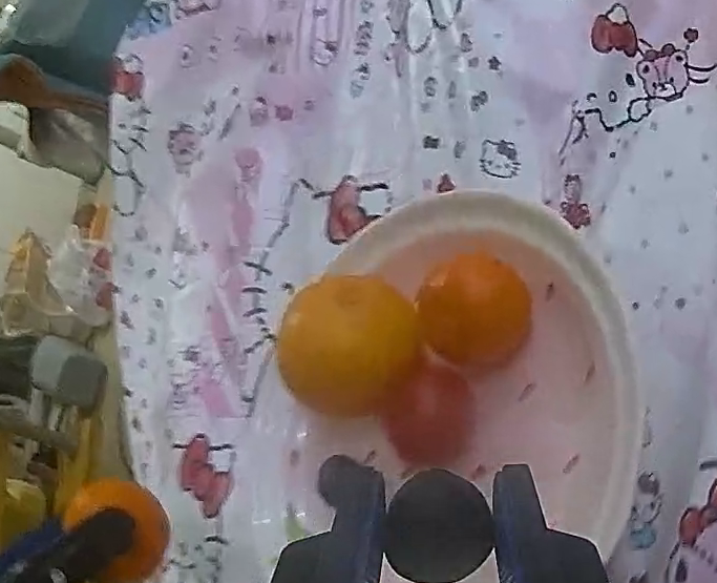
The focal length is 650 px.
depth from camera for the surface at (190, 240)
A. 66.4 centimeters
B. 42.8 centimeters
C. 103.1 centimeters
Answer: B. 42.8 centimeters
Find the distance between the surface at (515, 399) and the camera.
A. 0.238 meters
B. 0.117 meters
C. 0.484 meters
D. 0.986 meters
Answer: A. 0.238 meters
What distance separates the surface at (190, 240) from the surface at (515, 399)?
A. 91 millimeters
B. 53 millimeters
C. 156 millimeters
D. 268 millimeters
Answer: D. 268 millimeters
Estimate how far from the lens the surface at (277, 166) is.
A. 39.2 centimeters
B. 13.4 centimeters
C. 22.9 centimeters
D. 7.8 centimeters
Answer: A. 39.2 centimeters
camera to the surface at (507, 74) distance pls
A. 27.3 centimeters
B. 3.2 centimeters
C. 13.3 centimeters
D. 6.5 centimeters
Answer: A. 27.3 centimeters
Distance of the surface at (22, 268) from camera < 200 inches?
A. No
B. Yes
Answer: B. Yes
